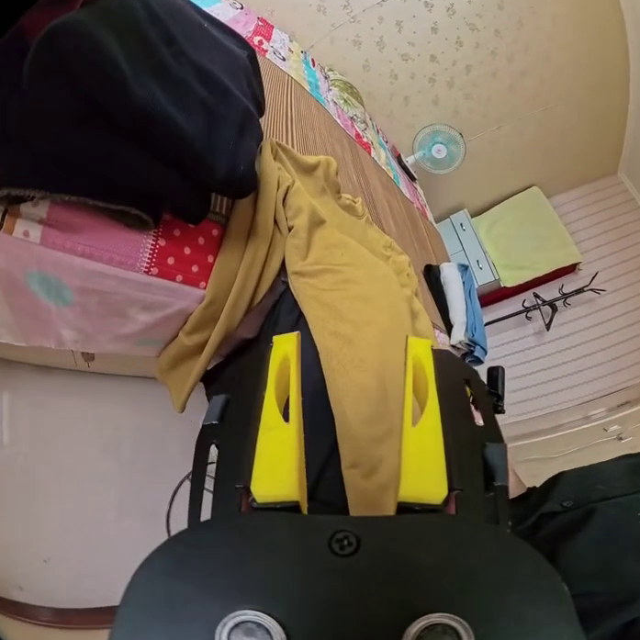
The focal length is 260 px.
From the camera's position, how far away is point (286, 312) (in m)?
0.369

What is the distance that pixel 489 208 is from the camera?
2.535m

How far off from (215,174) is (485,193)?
10.243 feet

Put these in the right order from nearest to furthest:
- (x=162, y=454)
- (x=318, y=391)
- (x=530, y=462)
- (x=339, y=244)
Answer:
(x=318, y=391) → (x=339, y=244) → (x=162, y=454) → (x=530, y=462)

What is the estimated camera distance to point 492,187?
2.227 m

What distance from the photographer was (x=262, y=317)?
0.419 meters

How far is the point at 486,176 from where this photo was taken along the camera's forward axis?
209.9 cm

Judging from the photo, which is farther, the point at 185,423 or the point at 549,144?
the point at 549,144

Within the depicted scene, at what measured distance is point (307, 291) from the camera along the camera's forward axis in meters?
0.326

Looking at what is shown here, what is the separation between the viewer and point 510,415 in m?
2.239

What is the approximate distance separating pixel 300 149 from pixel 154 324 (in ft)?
1.648

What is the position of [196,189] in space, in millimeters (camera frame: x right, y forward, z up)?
(-118, 215, 122)

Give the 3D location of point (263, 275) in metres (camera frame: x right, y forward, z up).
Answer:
(-0.078, 0.358, 0.061)

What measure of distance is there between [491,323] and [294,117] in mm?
2777

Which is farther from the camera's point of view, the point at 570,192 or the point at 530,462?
the point at 570,192

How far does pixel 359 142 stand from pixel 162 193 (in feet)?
3.834

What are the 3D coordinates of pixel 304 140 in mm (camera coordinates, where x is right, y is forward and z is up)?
(-55, 600, 475)

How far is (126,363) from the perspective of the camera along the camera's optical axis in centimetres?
54.9

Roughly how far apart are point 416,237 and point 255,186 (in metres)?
1.058

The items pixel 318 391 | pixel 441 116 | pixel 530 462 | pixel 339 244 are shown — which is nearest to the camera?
pixel 318 391

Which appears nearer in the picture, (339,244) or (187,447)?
(339,244)

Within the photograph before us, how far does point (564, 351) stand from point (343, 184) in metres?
2.897

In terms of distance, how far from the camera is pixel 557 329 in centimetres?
202.6
